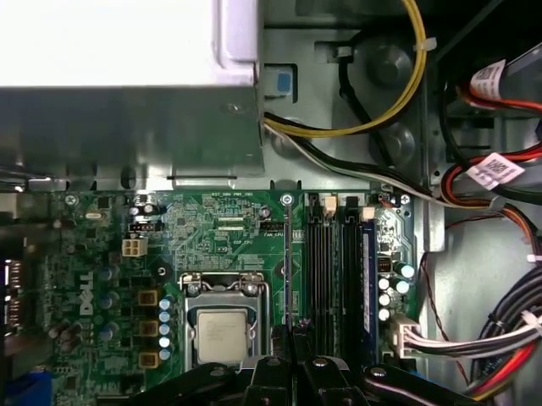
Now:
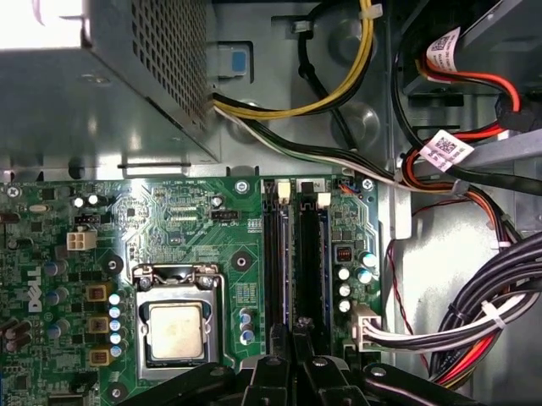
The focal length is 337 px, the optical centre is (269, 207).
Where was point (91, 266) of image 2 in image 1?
[141, 271]
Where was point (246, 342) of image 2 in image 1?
hidden
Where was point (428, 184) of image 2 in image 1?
[464, 201]
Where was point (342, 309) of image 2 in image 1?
[381, 318]
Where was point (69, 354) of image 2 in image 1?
[117, 357]
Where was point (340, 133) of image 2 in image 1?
[377, 150]
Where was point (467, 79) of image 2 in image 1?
[510, 106]
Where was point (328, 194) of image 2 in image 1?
[372, 208]
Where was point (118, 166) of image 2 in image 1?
[168, 177]
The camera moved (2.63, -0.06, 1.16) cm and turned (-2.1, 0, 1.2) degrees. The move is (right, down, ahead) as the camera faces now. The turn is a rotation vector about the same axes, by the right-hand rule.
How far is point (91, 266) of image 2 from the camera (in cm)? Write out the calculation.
Match in image 1: (141, 271)
Lens distortion: small
With the camera's turn undone = (141, 271) rotated by (2.1, 0, -1.2) degrees = (143, 261)
Disparity in x = 143 − 91 = 52 px
Pixels from centre = 143 − 269 = -126 px
Depth = (focal length × move right − pixels from centre × move ahead) ÷ disparity = (337 × 2.63 − (-126) × 1.16) ÷ 52 = (886.31 − (-146.16)) ÷ 52 = 1032.47 ÷ 52 = 19.9 cm
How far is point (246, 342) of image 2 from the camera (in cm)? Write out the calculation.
Match in image 1: hidden, so can't triangulate
Depth ≈ 19.5 cm
